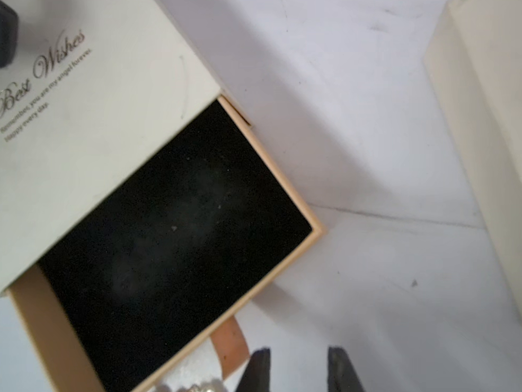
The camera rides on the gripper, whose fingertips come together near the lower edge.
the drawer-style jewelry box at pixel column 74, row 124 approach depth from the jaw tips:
45 millimeters
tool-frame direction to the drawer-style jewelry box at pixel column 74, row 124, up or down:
up
